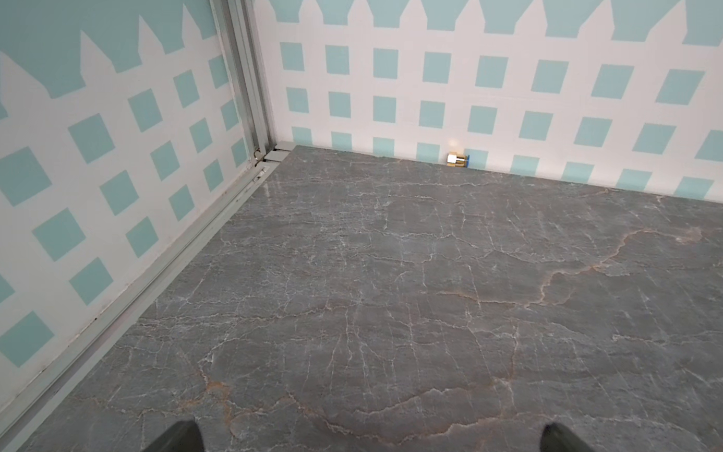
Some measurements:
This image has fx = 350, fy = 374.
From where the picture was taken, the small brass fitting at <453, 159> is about 44.4 cm away.
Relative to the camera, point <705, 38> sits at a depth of 32.5 cm.
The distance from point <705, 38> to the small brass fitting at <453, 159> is 24.7 cm.
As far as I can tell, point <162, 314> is 25.9 cm from the camera.
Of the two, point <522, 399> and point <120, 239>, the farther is point <120, 239>.
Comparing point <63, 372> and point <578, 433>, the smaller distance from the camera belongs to point <578, 433>.
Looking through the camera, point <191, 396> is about 21.1 cm away.
